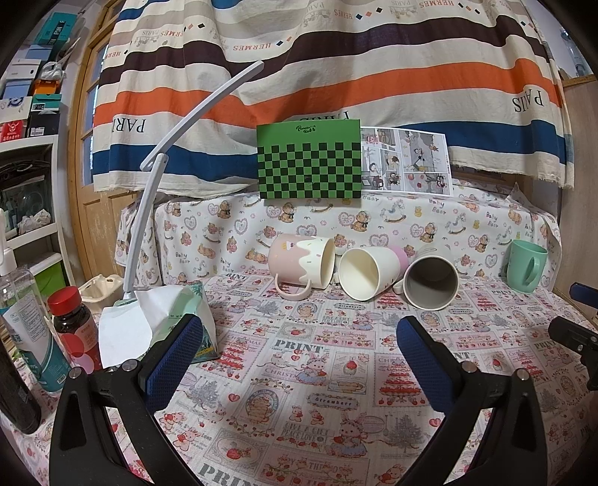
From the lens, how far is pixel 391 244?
0.395m

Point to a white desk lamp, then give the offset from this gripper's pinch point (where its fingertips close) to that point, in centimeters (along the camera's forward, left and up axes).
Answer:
(147, 201), offset (13.5, 20.8, 10.1)

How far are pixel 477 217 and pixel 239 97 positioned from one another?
0.535 metres

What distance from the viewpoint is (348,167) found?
34.5cm

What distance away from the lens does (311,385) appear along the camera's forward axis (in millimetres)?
185

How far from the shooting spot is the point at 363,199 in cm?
37.9

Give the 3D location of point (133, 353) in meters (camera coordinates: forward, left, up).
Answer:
(0.152, 0.147, -0.093)

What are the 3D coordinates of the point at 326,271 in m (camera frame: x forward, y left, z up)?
(0.367, -0.047, -0.035)

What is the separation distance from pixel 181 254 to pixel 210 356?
342mm

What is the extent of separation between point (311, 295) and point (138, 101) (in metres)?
0.589

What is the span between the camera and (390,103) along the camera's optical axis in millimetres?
409

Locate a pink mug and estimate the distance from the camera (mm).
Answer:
(299, 267), 343 mm

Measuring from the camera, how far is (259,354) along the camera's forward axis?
0.226 metres

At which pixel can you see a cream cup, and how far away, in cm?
[368,272], 34.9 cm

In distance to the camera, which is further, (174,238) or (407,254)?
(174,238)

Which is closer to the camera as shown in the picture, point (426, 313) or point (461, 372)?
point (461, 372)

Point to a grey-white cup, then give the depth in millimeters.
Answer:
[431, 282], 357 millimeters

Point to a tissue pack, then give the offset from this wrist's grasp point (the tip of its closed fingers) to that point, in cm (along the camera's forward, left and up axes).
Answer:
(161, 323), offset (4.1, 12.2, -3.1)

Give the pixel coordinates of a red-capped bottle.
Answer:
(73,329)

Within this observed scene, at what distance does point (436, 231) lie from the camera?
368 mm

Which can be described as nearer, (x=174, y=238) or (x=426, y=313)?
(x=426, y=313)

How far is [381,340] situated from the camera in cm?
24.1

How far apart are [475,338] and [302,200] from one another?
34.9 cm
